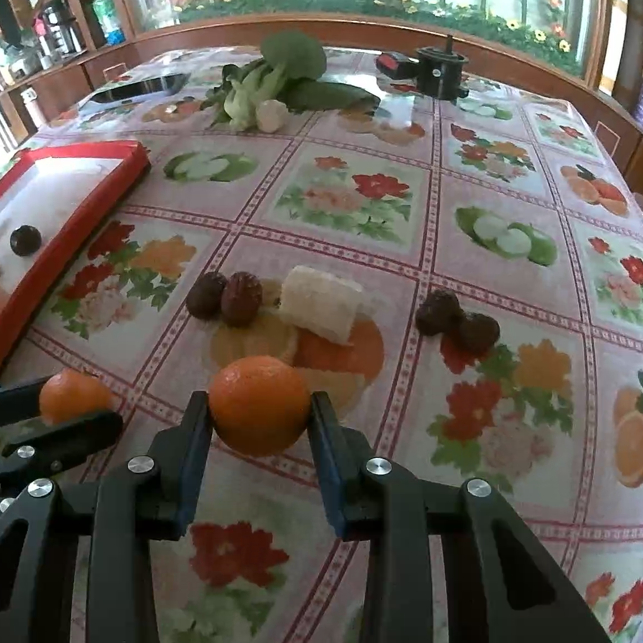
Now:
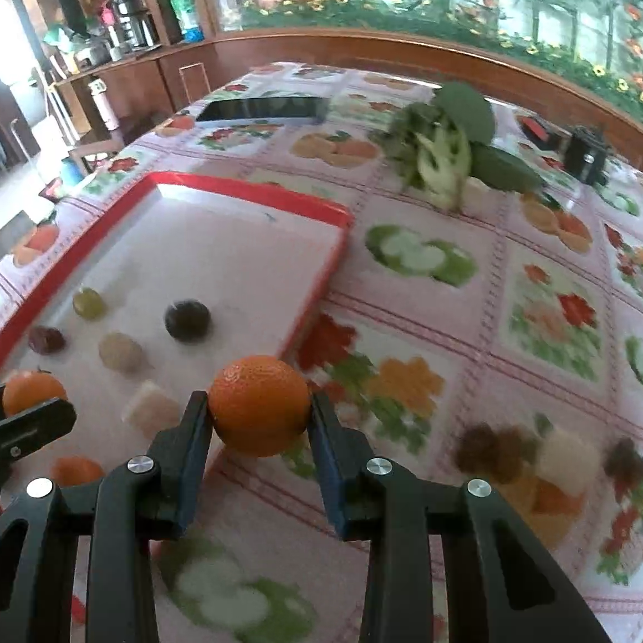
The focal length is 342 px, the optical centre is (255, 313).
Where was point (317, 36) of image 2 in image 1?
[226, 25]
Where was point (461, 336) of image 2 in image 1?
[222, 216]
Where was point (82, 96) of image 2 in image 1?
[19, 106]
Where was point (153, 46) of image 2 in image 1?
[80, 52]
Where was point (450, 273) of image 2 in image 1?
[227, 174]
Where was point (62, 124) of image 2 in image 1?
[3, 135]
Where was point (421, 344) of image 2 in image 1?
[184, 226]
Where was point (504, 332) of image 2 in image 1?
[269, 207]
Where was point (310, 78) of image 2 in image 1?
[184, 60]
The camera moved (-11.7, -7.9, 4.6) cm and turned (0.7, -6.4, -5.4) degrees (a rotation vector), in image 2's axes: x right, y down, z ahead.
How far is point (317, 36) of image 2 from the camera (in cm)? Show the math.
Match in image 1: (226, 25)
Lens distortion: too large to triangulate
Depth by eye ≈ 86.8 cm
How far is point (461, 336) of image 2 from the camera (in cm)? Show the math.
Match in image 1: (222, 216)
Lens distortion: too large to triangulate
Depth by eye ≈ 18.1 cm
